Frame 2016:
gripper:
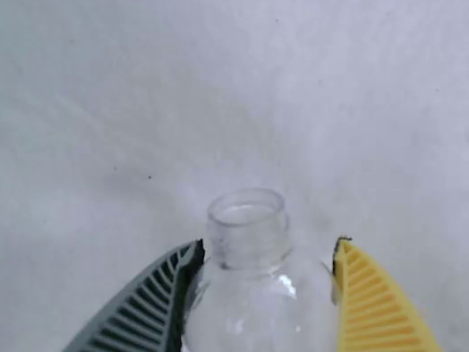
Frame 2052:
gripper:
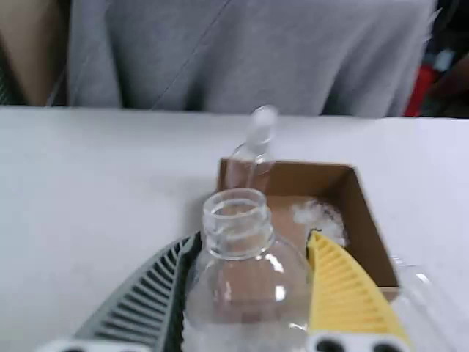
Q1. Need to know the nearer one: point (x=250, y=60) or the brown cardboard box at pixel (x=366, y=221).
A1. the brown cardboard box at pixel (x=366, y=221)

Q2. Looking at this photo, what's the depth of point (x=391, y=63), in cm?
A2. 51.0 centimetres

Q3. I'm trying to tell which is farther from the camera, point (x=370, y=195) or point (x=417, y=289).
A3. point (x=370, y=195)

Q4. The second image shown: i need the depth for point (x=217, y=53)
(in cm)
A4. 47.4 centimetres

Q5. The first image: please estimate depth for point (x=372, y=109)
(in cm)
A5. 14.3 centimetres

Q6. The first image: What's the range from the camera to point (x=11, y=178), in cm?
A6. 14.7 centimetres

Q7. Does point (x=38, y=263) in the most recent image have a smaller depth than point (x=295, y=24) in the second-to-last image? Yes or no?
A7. no

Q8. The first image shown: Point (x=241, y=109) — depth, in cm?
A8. 14.3 centimetres

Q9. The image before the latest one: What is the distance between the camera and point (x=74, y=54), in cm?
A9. 14.1 centimetres

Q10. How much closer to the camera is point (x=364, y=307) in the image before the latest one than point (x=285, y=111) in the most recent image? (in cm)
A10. 43.9 centimetres

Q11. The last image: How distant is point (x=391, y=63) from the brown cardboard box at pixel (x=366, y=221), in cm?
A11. 28.7 centimetres

